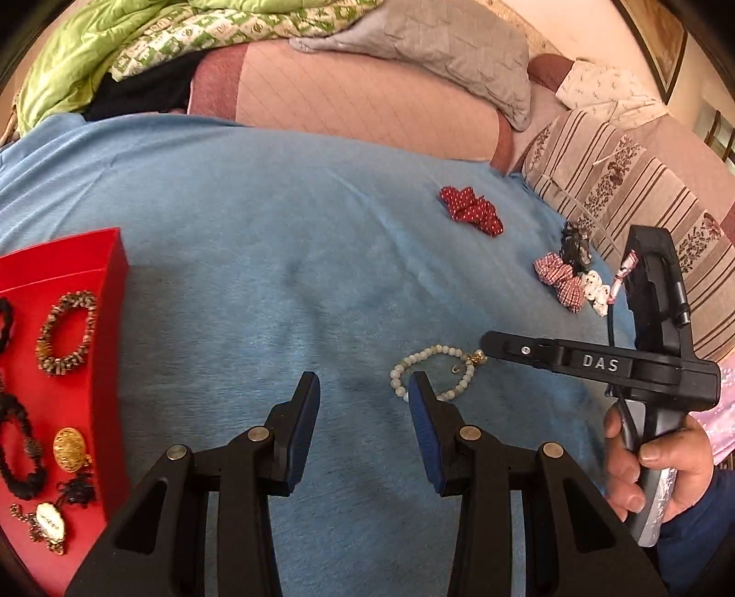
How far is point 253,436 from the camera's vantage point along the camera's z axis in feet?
0.240

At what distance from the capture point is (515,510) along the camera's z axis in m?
0.131

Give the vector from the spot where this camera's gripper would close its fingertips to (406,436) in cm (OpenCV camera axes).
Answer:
(2.4, 4.0, 2.0)

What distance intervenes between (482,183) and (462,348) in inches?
18.36

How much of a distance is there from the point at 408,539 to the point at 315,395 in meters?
0.095

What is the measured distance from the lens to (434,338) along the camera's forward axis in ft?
0.691

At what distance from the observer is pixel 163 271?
16.6 cm

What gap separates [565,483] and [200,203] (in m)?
0.310

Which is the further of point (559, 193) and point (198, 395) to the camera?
point (559, 193)

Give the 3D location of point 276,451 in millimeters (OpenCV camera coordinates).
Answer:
(-25, 41, 70)

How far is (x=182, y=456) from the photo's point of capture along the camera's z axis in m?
0.061

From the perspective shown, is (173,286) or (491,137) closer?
(173,286)

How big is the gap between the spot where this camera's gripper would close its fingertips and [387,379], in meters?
0.047

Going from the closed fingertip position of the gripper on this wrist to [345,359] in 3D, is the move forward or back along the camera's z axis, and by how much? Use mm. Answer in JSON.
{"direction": "forward", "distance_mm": 43}

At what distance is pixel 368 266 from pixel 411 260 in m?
0.051

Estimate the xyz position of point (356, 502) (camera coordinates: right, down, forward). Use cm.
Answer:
(-0.4, 9.9, 11.8)

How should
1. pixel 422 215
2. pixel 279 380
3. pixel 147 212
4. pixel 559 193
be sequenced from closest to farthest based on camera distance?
1. pixel 279 380
2. pixel 147 212
3. pixel 422 215
4. pixel 559 193

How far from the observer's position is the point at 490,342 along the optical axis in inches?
7.61

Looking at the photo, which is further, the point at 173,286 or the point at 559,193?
the point at 559,193

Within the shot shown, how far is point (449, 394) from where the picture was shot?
0.580 ft

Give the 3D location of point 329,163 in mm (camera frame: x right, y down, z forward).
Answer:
(-50, -199, 354)

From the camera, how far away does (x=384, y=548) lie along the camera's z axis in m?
0.103

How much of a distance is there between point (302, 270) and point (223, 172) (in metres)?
0.180

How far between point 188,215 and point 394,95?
1.614 feet

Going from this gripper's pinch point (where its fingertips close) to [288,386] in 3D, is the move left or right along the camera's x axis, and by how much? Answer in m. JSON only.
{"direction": "left", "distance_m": 0.043}

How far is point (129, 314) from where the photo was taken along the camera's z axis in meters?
0.137

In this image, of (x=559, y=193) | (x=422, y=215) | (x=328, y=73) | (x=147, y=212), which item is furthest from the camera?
(x=559, y=193)
